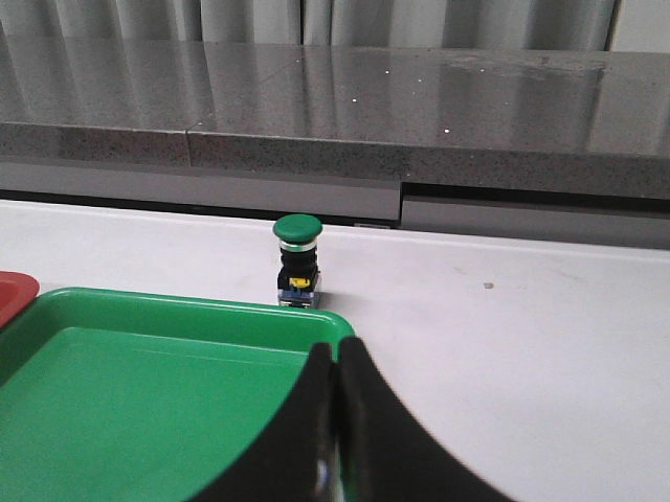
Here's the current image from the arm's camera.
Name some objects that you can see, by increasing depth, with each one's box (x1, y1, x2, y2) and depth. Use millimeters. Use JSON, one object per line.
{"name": "green plastic tray", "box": [0, 289, 353, 501], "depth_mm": 346}
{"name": "black bottle with green cap", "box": [273, 214, 322, 307], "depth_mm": 402}

